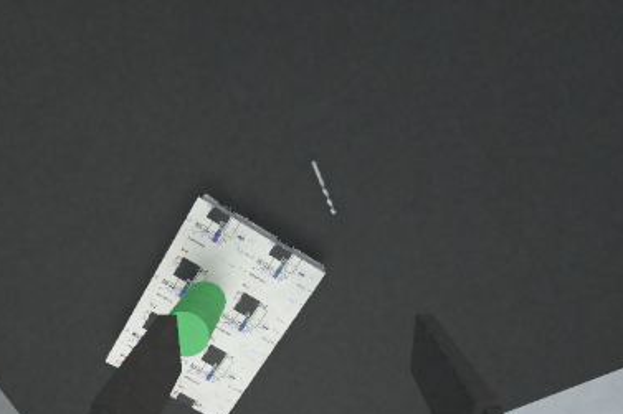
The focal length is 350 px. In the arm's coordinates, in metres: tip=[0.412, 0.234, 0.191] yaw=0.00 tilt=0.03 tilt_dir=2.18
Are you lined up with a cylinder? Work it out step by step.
Cylinder: at (199, 315)
Spot straight below the gripper: (300, 213)
Offset right in the image ~ -0.081 m
Offset up in the image ~ -0.068 m
Image right, in the arm's axes = (cos(yaw), sin(yaw)) = (cos(0.00), sin(0.00)) = (1.000, 0.000)
Image up, in the arm's axes = (-sin(yaw), cos(yaw)) = (0.000, 1.000)
Move = offset right * image right + offset up * image up = -0.081 * (1.000, 0.000) + (-0.068) * (0.000, 1.000) = (-0.081, -0.068) m
Target = tip + move = (0.412, 0.234) + (-0.081, -0.068) = (0.331, 0.166) m
Length of the move = sqrt((-0.081)**2 + (-0.068)**2) = 0.106 m
Lined up (within 0.02 m)? 0.106 >= 0.02, so no
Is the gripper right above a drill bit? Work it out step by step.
Drill bit: at (323, 183)
Spot straight below the gripper: (300, 213)
Offset right in the image ~ 0.022 m
Offset up in the image ~ 0.030 m
Image right, in the arm's axes = (cos(yaw), sin(yaw)) = (cos(0.00), sin(0.00)) = (1.000, 0.000)
Image up, in the arm's axes = (-sin(yaw), cos(yaw)) = (0.000, 1.000)
Move = offset right * image right + offset up * image up = 0.022 * (1.000, 0.000) + 0.030 * (0.000, 1.000) = (0.022, 0.030) m
Target = tip + move = (0.412, 0.234) + (0.022, 0.030) = (0.434, 0.264) m
Length of the move = sqrt(0.022**2 + 0.030**2) = 0.037 m
Lined up (within 0.02 m)? 0.037 >= 0.02, so no
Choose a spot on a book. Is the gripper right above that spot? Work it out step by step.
Book: at (250, 309)
Spot straight below the gripper: (300, 213)
Offset right in the image ~ -0.049 m
Offset up in the image ~ -0.094 m
Image right, in the arm's axes = (cos(yaw), sin(yaw)) = (cos(0.00), sin(0.00)) = (1.000, 0.000)
Image up, in the arm's axes = (-sin(yaw), cos(yaw)) = (0.000, 1.000)
Move = offset right * image right + offset up * image up = -0.049 * (1.000, 0.000) + (-0.094) * (0.000, 1.000) = (-0.049, -0.094) m
Target = tip + move = (0.412, 0.234) + (-0.049, -0.094) = (0.363, 0.140) m
Length of the move = sqrt((-0.049)**2 + (-0.094)**2) = 0.106 m
Lined up (within 0.02 m)? 0.106 >= 0.02, so no
